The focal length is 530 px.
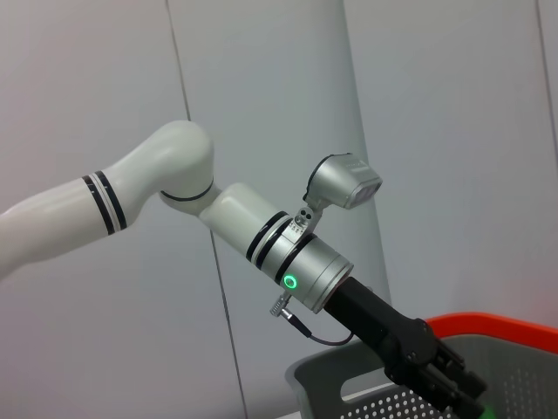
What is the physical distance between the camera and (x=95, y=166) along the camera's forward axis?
78.2 centimetres

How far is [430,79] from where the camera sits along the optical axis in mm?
693

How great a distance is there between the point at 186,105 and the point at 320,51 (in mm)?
229

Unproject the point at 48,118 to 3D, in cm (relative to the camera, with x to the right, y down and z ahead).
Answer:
(-33.6, -13.5, 75.9)

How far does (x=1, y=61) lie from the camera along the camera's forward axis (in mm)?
737

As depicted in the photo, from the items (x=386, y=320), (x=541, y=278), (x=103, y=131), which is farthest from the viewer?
(x=103, y=131)

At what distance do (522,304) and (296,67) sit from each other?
477mm

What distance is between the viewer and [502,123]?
0.589 m

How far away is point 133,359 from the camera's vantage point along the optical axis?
82.9cm

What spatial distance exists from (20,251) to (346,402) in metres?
0.367

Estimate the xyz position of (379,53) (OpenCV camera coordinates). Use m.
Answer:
(0.139, -0.232, 0.774)

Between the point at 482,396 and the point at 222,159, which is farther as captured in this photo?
the point at 222,159

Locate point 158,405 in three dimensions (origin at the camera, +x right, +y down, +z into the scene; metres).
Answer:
(-0.200, 0.305, 0.845)

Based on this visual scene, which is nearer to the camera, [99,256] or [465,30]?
[465,30]

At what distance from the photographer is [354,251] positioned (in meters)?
0.908

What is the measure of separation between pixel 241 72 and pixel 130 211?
0.429m

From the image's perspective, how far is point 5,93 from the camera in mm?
743

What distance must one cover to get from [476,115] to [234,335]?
50.4cm

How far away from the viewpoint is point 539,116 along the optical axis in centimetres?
53.8

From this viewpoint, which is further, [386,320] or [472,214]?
[472,214]

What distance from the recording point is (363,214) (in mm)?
902

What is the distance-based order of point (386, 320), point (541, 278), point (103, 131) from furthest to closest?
point (103, 131)
point (541, 278)
point (386, 320)

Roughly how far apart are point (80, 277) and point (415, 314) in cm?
52.5
